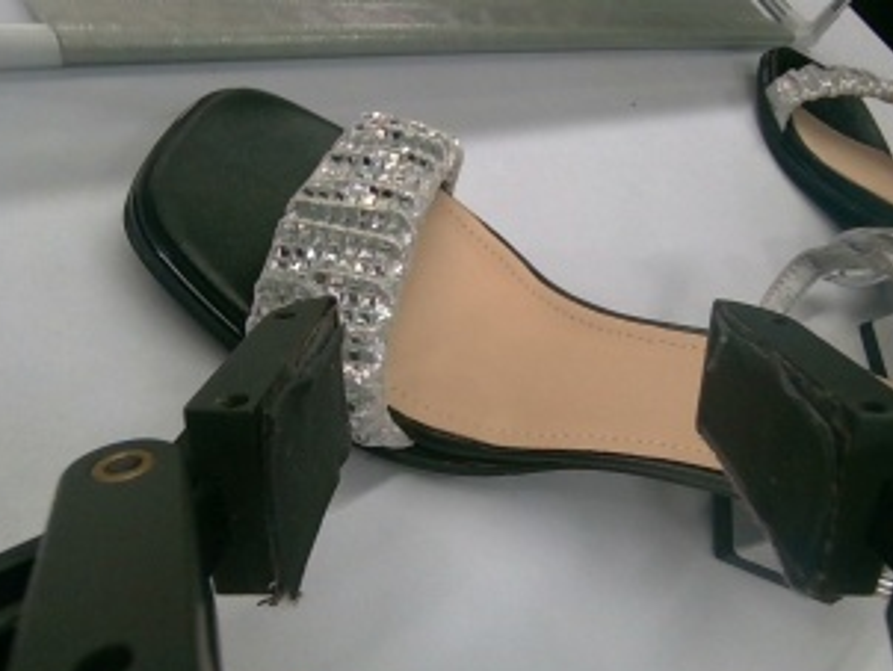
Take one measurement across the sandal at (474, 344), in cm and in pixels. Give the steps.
True span ~ 15.4 cm
Edge pixels: (180, 119), (645, 475)
Span in pixels = sqrt((645 - 180)**2 + (475 - 119)**2) = 586 px
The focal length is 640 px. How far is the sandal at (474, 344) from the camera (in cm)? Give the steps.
Distance from the camera = focal length * true span / span in pixels = 640 * 15.4 / 586 = 16.8 cm
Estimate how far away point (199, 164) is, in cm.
16.5
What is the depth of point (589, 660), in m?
0.160
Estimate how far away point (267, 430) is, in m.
0.074
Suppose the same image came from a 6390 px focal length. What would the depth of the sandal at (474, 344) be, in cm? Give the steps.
Distance from the camera = focal length * true span / span in pixels = 6390 * 15.4 / 586 = 167.9 cm
